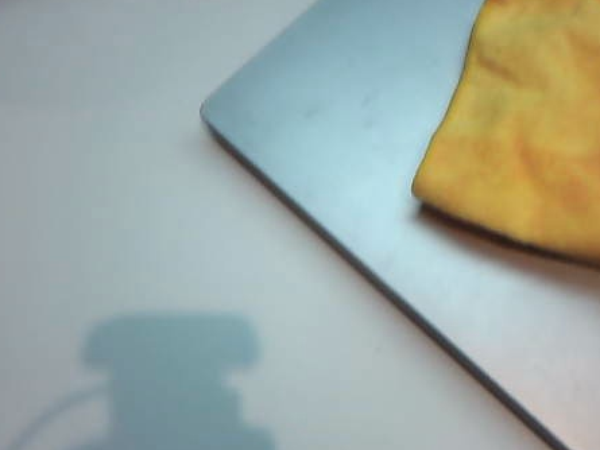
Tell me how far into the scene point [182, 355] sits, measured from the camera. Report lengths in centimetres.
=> 34.2 centimeters.
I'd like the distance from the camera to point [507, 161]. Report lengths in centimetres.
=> 30.2 centimeters.
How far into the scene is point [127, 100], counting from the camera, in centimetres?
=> 40.6 centimeters.
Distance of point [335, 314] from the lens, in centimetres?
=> 33.6 centimeters.
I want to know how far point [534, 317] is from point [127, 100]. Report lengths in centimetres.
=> 28.1 centimeters.
